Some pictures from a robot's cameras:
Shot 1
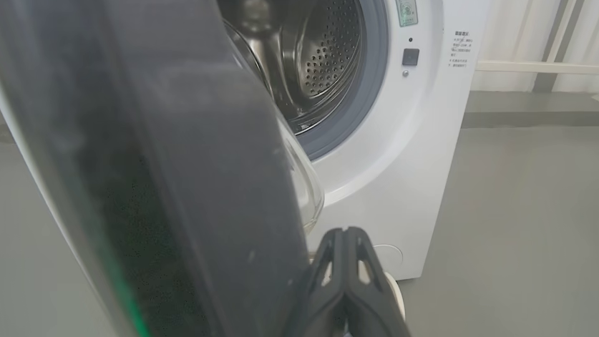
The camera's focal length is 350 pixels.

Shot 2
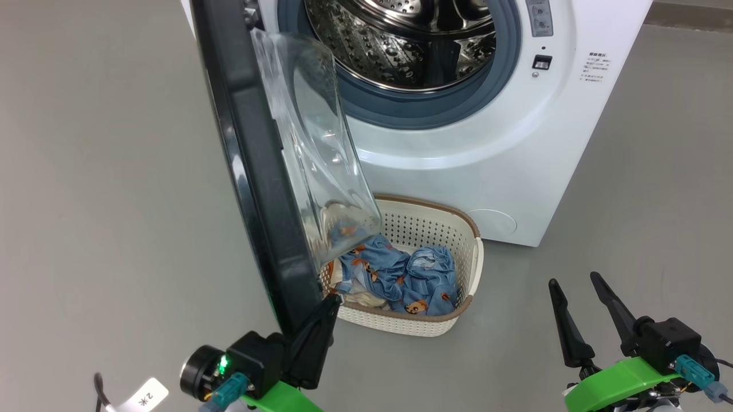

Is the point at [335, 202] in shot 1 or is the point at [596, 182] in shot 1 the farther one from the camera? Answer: The point at [596, 182] in shot 1
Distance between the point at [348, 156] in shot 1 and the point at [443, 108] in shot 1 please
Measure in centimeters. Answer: About 15 cm
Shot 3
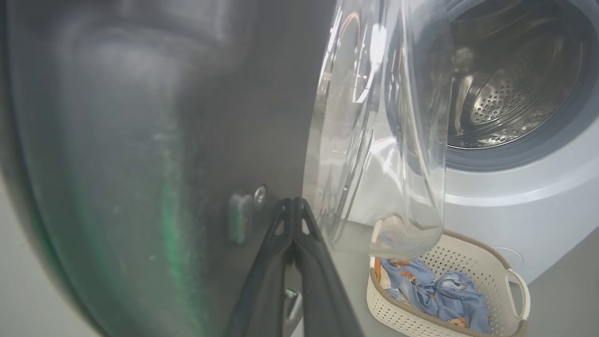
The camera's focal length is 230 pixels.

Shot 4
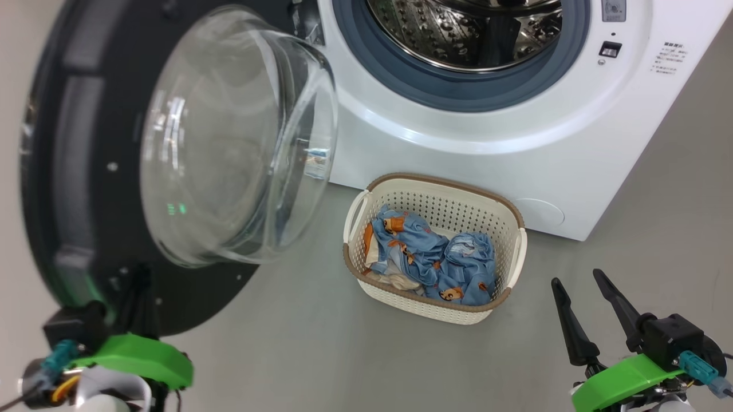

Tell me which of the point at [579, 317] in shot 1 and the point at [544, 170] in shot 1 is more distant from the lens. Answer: The point at [544, 170] in shot 1
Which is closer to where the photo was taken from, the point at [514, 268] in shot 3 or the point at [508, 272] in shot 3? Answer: The point at [508, 272] in shot 3
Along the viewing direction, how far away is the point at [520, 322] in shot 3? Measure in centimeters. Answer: About 37 cm
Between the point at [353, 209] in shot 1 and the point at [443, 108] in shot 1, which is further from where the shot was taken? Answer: The point at [353, 209] in shot 1
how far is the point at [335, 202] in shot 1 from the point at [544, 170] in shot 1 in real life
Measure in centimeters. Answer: About 88 cm
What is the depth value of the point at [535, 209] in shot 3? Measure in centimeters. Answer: About 43 cm
